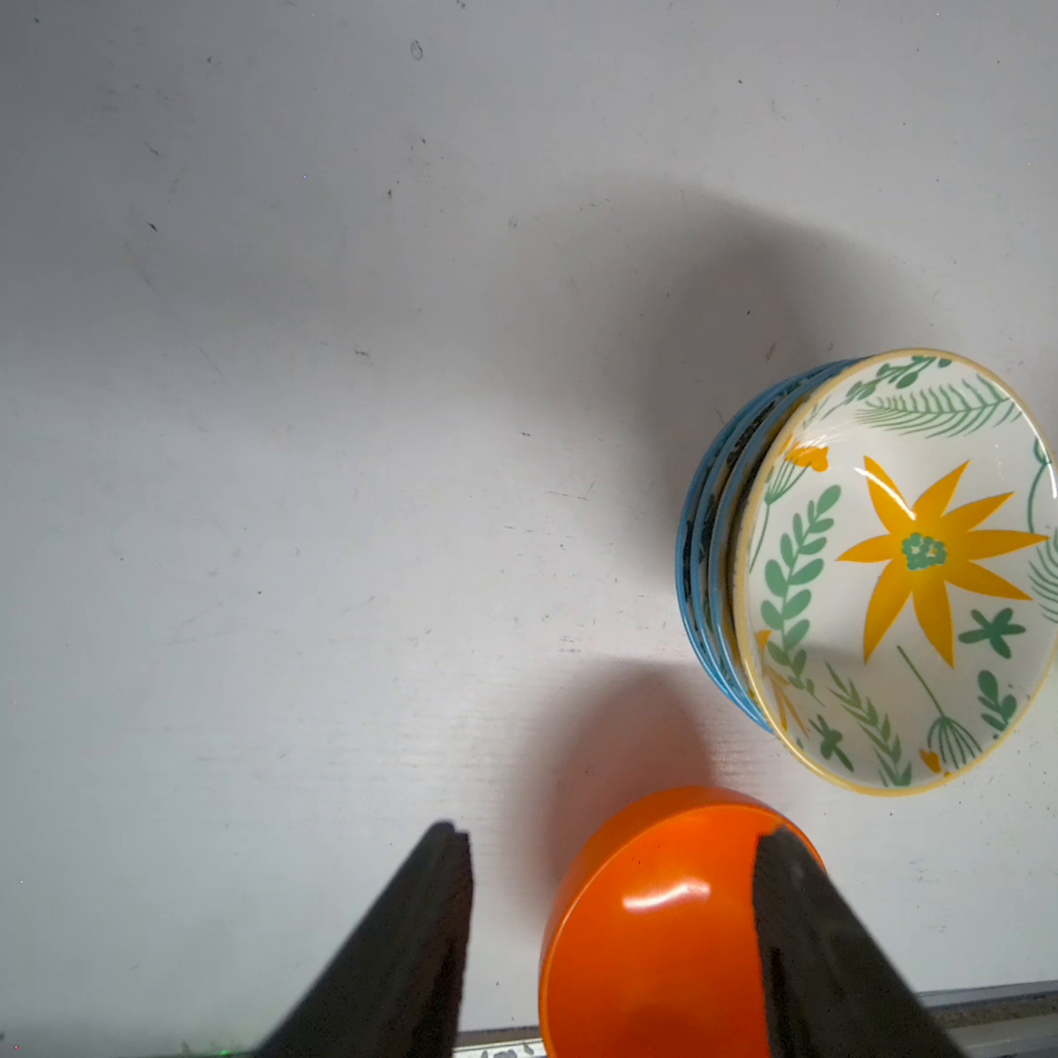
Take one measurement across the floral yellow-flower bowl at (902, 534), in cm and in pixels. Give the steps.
True size ≈ 12.1 cm
Edges: (900, 351), (900, 793)
Size in pixels = 793 − 351 = 442 px
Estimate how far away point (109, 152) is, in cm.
18.4
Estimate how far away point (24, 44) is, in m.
0.175
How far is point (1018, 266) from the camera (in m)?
0.291
